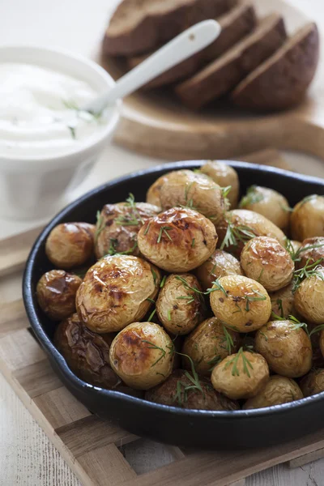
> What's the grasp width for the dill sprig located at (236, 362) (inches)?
0.5 in, roughly.
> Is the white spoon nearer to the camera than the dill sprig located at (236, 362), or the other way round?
It looks like the dill sprig is nearer.
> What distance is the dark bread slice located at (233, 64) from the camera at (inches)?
About 27.9 in.
